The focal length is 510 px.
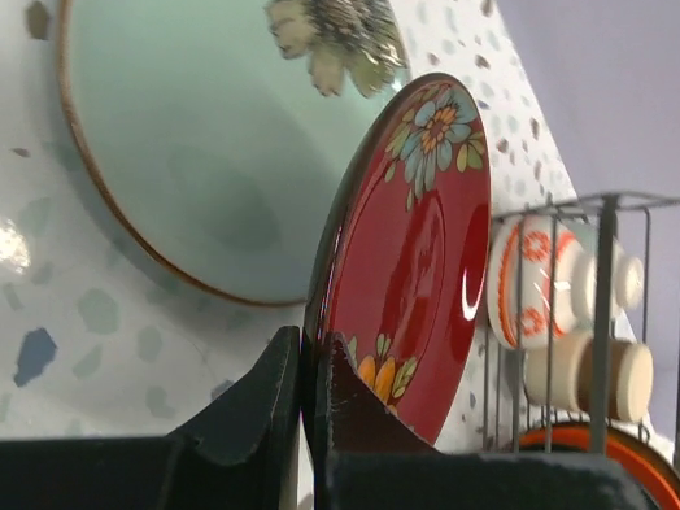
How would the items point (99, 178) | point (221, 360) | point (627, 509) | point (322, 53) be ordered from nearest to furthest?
1. point (627, 509)
2. point (99, 178)
3. point (221, 360)
4. point (322, 53)

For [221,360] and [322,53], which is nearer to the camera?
[221,360]

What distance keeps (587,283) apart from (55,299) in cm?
33.7

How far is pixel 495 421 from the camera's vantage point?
17.78 inches

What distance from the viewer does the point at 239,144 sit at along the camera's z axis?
0.814ft

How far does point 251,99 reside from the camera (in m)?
0.252

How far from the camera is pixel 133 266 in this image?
0.213 metres

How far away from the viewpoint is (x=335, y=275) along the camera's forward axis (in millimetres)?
120

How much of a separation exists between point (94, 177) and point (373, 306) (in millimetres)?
110

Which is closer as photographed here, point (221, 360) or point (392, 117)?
point (392, 117)

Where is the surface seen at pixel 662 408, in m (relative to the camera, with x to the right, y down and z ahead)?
(0.559, 0.266, 0.865)

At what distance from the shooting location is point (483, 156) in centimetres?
22.1

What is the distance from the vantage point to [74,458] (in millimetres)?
33

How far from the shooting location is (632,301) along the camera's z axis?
1.503 feet

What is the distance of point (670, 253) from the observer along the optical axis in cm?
61.9

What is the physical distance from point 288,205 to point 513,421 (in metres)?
0.311

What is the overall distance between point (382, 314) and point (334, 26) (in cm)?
17.1

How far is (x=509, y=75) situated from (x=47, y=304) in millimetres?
405

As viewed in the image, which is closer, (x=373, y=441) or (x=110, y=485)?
(x=110, y=485)

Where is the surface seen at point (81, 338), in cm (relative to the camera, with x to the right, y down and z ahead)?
(-10.3, 3.3, 20.0)

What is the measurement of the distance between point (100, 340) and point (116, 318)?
11mm

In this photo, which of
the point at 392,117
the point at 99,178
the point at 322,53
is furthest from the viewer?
the point at 322,53

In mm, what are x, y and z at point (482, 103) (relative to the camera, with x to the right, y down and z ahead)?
(116, -124, 412)
